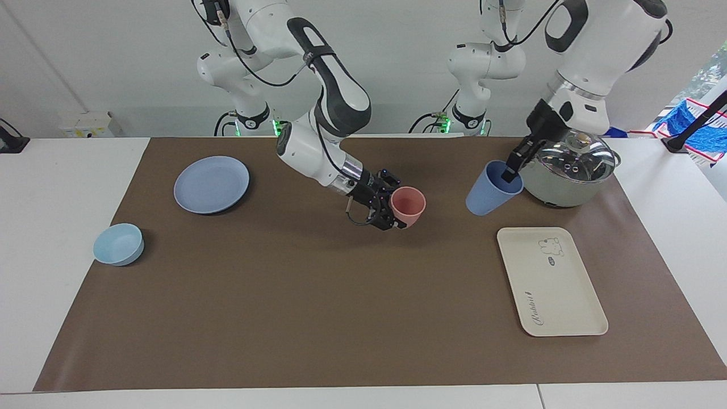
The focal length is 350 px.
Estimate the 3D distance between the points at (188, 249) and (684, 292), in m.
1.36
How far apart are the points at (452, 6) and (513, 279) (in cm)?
118.8
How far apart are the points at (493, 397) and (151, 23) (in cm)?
184.4
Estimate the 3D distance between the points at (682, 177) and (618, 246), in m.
0.43
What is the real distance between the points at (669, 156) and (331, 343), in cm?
133.7
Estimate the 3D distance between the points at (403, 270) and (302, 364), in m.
0.35
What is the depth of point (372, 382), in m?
0.79
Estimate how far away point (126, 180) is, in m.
1.11
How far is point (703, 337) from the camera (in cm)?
86.8
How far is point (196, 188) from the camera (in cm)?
109.3
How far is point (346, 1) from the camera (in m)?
1.47
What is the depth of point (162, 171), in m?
1.14
